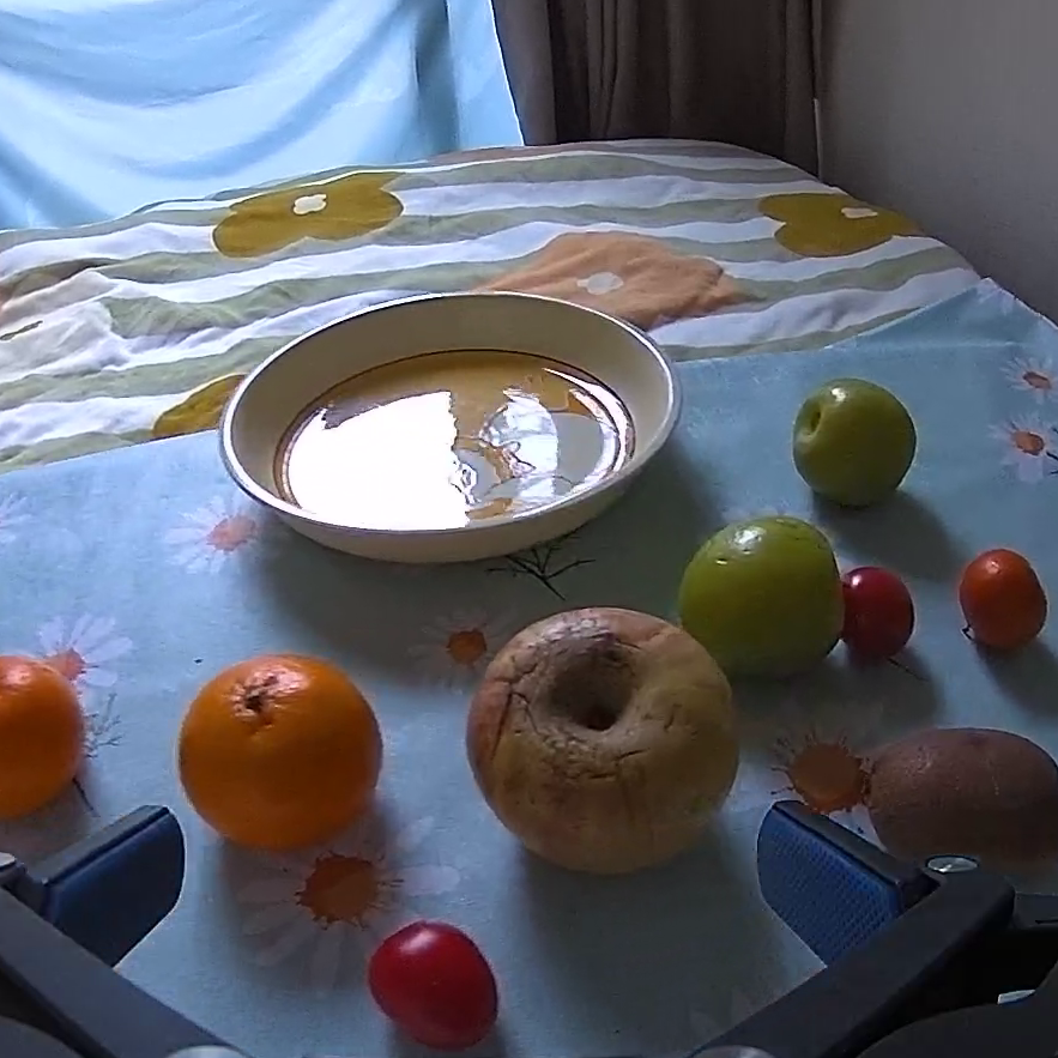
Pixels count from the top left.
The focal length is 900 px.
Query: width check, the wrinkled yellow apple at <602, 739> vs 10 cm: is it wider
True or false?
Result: False.
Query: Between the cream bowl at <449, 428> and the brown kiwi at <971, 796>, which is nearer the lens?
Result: The brown kiwi.
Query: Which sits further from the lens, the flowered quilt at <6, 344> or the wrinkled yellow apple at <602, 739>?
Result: The flowered quilt.
